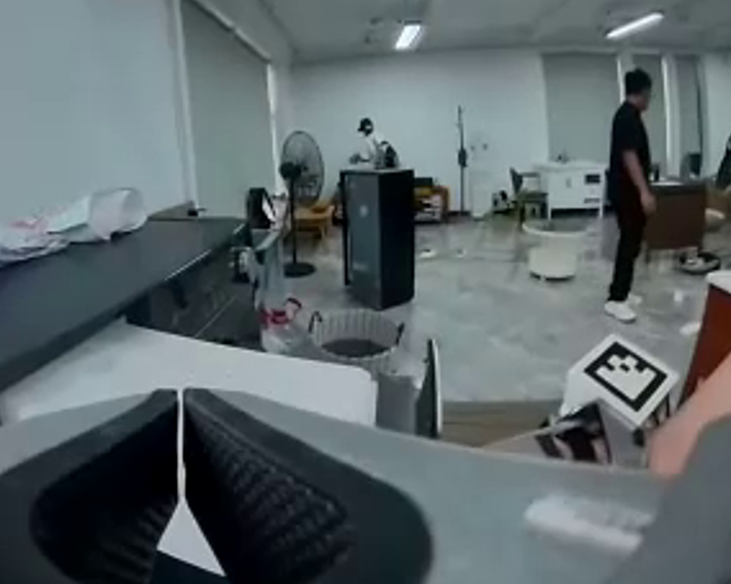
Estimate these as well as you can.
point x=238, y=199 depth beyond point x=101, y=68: 2.31 m
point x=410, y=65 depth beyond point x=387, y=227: 1.92 m
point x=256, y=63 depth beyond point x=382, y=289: 0.72 m
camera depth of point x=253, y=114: 3.74 m
